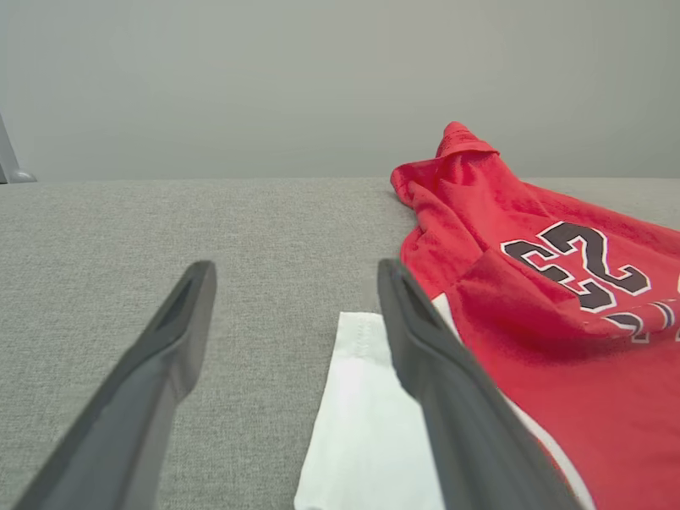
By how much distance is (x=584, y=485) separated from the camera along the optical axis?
193 mm

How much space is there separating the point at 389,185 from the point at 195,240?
219 millimetres

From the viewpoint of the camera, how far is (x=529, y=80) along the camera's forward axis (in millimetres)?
634

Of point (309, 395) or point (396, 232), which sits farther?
point (396, 232)

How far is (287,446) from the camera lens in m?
0.19

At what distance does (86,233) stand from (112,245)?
0.03m

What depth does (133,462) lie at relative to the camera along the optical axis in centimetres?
6.0

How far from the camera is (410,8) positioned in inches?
21.58

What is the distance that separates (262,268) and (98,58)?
459 millimetres

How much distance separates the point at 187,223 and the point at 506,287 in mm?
236

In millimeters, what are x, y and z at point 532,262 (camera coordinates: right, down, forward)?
(142, 5, 330)

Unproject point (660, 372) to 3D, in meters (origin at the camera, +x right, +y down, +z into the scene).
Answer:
(0.181, 0.067, 0.256)

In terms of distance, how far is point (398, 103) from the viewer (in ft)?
2.05

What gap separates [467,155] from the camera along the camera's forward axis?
0.41 meters

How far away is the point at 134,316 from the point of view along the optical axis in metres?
0.24

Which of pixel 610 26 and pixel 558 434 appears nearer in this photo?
pixel 558 434

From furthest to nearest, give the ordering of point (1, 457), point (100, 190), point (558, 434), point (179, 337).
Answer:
point (100, 190)
point (558, 434)
point (1, 457)
point (179, 337)

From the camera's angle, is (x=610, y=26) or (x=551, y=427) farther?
(x=610, y=26)

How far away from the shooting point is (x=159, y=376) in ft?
0.23

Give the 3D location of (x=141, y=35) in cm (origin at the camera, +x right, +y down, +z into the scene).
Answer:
(-26.5, -29.7, 51.3)

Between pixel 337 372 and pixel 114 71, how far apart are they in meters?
0.55

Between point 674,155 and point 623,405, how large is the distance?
708 millimetres

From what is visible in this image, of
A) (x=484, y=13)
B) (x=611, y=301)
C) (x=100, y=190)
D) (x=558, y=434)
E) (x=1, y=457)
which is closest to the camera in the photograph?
(x=1, y=457)
